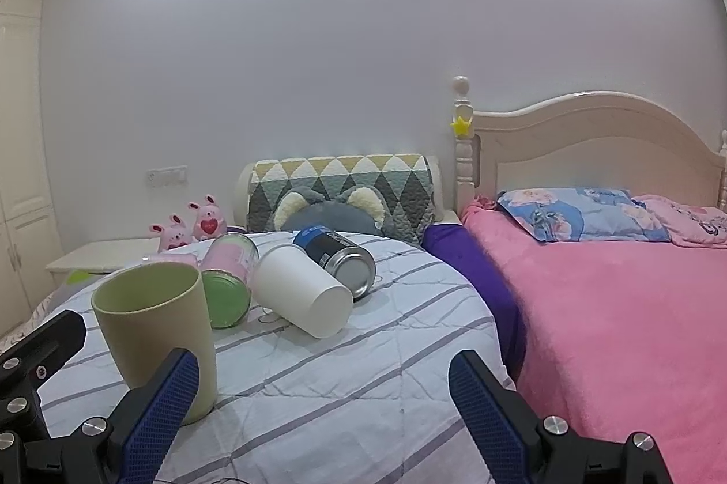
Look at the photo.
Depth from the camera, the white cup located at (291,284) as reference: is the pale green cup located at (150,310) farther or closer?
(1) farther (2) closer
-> 2
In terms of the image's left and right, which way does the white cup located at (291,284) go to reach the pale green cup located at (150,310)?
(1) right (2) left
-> 2
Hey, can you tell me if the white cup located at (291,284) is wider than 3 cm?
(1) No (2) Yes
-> 2
